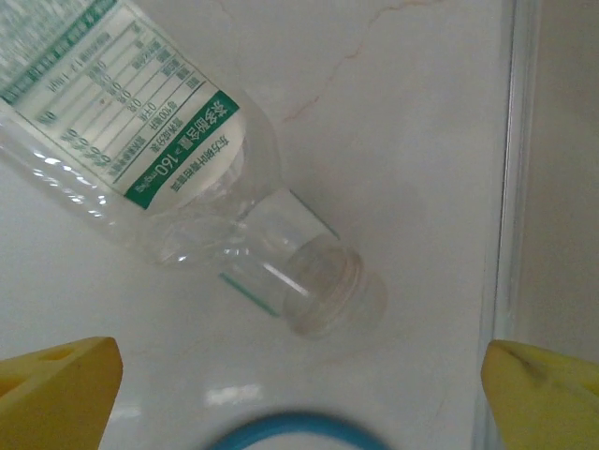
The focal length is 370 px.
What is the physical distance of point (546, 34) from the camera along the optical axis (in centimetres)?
20.4

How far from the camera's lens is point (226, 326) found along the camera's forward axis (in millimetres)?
168

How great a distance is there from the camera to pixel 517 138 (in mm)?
197

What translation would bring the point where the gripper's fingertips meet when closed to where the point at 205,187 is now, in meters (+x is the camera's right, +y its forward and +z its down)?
(-0.028, 0.013, -0.045)

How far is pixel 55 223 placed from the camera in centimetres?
14.6

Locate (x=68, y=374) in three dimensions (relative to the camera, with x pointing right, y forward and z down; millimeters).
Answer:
(-47, 75, 31)

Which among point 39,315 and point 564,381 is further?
point 39,315

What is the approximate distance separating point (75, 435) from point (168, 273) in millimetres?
85

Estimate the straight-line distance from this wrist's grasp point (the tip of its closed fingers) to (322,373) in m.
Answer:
0.10

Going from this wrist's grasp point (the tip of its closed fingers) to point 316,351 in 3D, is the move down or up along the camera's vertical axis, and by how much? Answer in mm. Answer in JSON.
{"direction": "down", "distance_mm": 28}

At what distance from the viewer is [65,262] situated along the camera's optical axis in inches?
5.86

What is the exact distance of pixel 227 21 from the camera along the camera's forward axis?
14.8cm

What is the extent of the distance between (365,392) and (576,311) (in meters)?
0.14

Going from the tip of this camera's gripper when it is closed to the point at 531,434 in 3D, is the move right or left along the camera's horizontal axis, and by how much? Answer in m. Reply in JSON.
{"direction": "right", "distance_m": 0.048}

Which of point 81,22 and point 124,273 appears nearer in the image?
point 81,22

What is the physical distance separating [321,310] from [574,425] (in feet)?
0.39

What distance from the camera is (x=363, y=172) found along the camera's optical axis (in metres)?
0.17

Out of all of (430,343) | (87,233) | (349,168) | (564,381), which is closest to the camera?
(564,381)

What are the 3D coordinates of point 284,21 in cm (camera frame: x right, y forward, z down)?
(-0.6, 15.3, -8.5)

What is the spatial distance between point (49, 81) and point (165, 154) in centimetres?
3.1

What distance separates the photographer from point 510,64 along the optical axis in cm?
18.5

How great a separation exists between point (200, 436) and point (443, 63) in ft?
0.69

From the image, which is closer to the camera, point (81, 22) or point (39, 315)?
point (81, 22)

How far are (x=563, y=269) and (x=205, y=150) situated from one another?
9.06 inches

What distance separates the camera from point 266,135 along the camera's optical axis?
0.522 feet

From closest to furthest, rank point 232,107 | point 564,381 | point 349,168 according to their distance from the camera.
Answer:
point 564,381 < point 232,107 < point 349,168

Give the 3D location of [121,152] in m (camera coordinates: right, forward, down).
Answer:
(-0.045, 0.094, -0.019)
